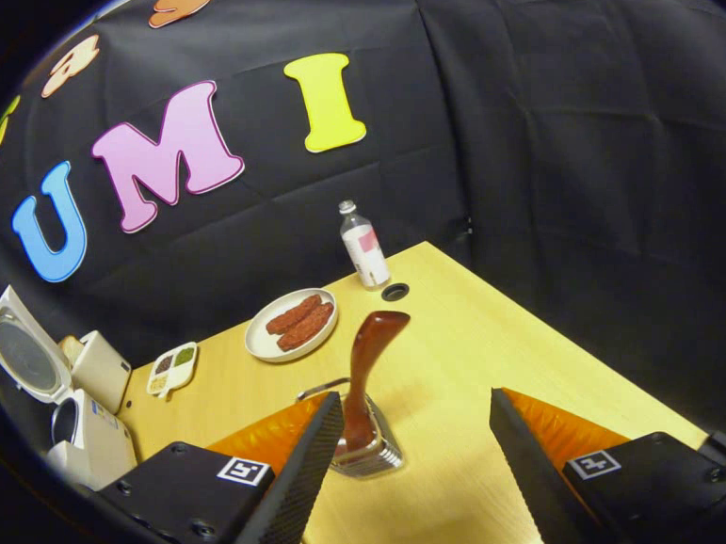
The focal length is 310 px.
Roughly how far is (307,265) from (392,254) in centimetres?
25.4

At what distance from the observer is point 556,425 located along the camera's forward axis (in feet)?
0.28

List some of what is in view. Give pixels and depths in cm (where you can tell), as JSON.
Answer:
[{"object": "wall", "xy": [608, 153], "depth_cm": 42.0}, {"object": "table", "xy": [467, 360], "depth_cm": 36.4}, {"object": "shiny metal wire chopstick holder", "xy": [365, 445]}, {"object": "glossy dark wooden spoon", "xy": [365, 360], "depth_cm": 21.3}]

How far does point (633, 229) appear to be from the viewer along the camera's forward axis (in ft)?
1.45

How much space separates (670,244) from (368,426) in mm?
659

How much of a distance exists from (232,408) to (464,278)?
49.2 cm

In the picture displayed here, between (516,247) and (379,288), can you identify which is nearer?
(379,288)

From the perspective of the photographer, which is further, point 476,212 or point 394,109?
point 476,212

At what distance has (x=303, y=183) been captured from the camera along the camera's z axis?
71.1cm

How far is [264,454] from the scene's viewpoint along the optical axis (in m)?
0.09

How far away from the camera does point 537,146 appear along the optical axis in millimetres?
577

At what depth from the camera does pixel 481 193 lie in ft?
2.72

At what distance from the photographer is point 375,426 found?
0.760 ft

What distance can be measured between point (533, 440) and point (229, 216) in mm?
739

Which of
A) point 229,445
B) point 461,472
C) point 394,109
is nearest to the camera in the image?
point 229,445

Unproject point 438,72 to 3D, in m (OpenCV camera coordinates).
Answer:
(0.197, -0.686, 0.700)

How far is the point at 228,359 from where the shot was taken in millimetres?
556

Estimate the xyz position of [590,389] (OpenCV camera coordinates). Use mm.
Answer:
(248, 155, 243)
